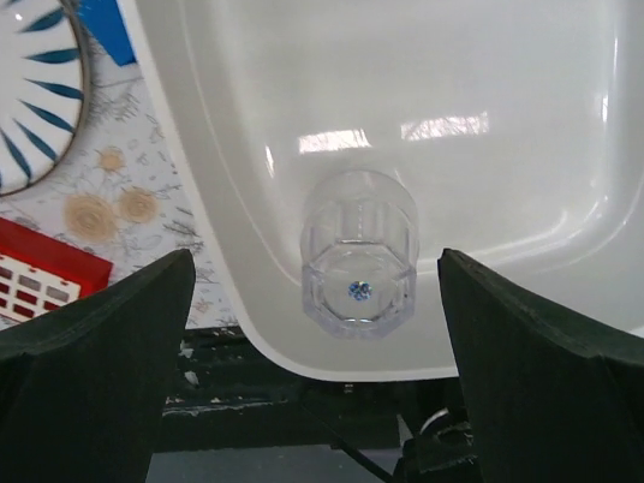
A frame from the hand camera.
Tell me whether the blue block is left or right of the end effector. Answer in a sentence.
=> It's left for the blue block.
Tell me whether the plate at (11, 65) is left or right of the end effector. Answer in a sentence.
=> It's left for the plate at (11, 65).
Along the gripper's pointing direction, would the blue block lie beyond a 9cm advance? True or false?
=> True
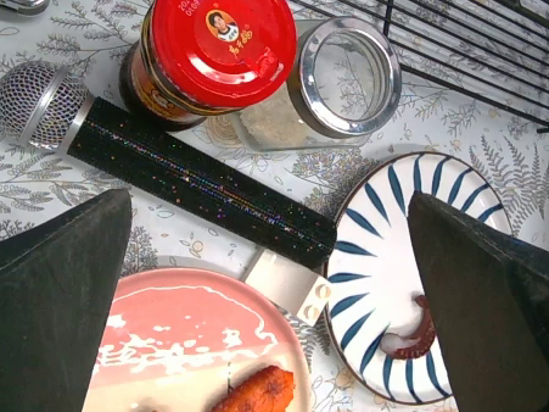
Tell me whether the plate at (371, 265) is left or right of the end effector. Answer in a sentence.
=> It's right for the plate at (371, 265).
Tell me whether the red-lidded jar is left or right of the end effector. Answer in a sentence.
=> It's left for the red-lidded jar.
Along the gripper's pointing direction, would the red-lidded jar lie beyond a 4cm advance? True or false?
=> True
